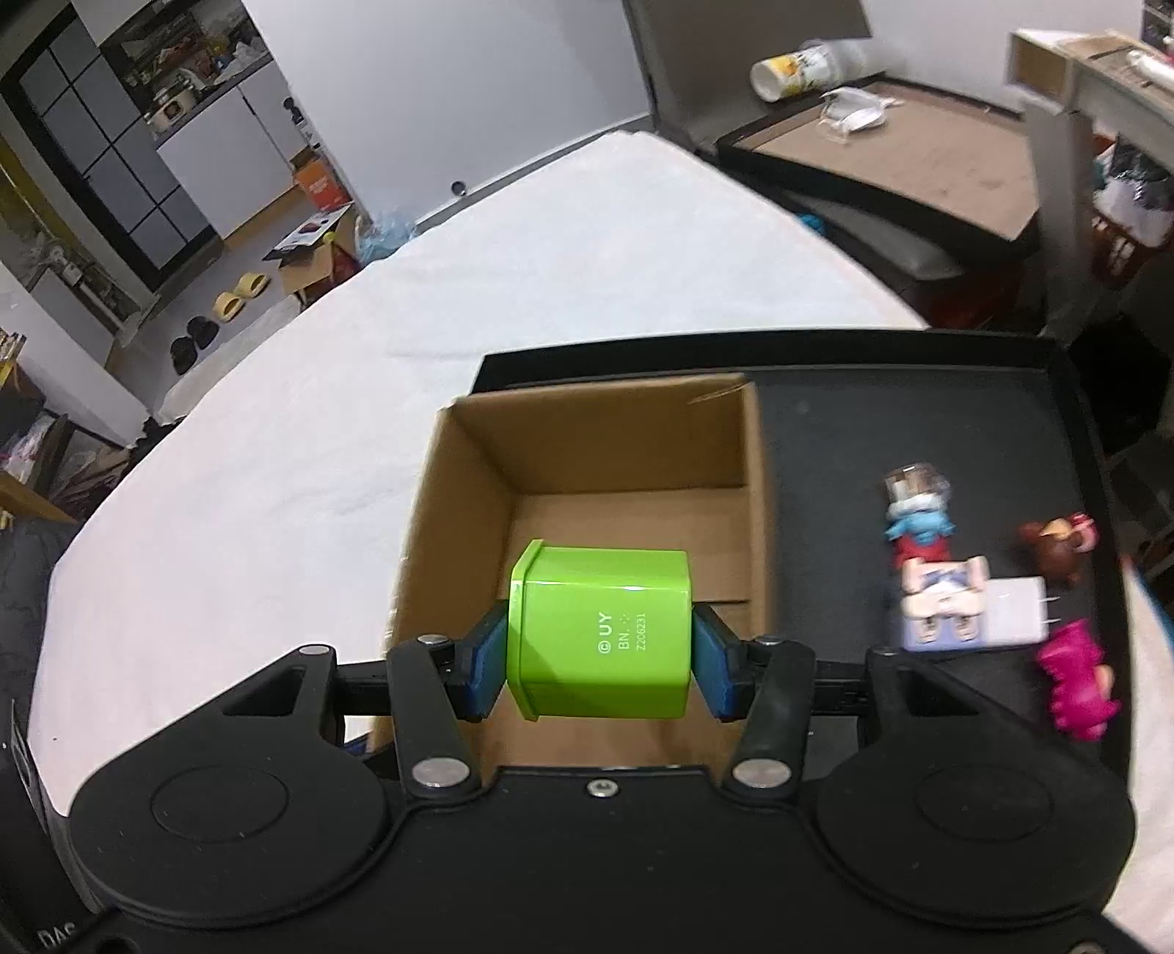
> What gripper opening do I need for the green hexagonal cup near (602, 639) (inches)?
Roughly 1.7 inches
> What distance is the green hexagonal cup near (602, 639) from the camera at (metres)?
Roughly 0.124 metres
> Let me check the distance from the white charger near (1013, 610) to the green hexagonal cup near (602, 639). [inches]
Roughly 9.1 inches
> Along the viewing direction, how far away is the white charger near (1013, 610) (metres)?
Roughly 0.216 metres
